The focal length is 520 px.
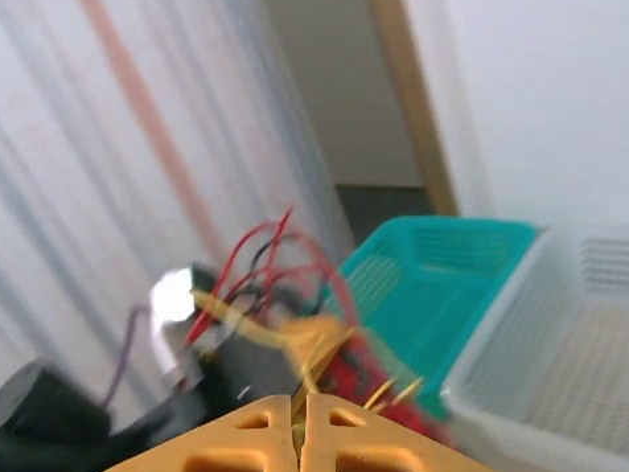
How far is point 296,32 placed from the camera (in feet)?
8.938

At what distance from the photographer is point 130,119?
0.760 metres

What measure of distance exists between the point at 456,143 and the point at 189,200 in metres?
0.448

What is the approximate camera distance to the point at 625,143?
2.228ft

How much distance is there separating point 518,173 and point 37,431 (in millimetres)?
739

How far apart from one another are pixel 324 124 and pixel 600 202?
92.90 inches

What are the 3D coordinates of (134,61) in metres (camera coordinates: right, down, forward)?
(-0.266, -0.257, 0.754)

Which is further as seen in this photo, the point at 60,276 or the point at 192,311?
the point at 60,276

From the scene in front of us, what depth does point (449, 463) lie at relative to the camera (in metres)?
0.069

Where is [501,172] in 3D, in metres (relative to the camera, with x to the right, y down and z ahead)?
(0.298, -0.101, 0.836)

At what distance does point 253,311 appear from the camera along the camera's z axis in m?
0.332

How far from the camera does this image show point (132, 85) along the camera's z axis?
0.756 m

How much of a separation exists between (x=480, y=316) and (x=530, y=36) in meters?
0.373

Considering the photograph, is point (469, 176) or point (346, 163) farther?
point (346, 163)

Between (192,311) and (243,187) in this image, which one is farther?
(243,187)

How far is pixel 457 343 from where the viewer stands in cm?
60.5

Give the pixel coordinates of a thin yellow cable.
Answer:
(323,362)

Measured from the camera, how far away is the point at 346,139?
2954 millimetres
